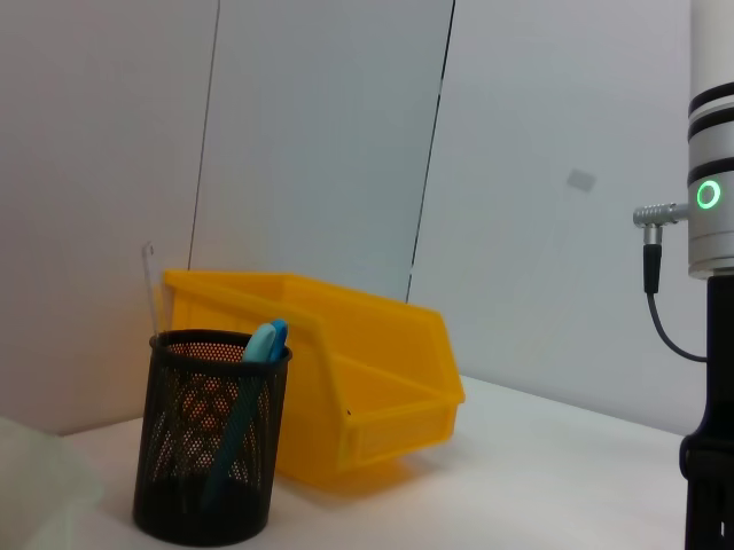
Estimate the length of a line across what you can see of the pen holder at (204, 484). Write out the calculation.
Real size ~ 7.6 cm
Edges: (142, 431), (276, 445)
Size in pixels = sqrt((276 - 142)**2 + (445 - 431)**2) = 135 px
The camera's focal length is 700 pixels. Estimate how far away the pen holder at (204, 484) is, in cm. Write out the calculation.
Distance = focal length * real size / size in pixels = 700 * 7.6 / 135 = 39.4 cm
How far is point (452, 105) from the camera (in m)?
0.900
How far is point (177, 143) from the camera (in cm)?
56.0
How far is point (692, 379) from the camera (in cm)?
77.7
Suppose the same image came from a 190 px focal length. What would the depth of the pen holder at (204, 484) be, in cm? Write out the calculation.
Distance = focal length * real size / size in pixels = 190 * 7.6 / 135 = 10.7 cm
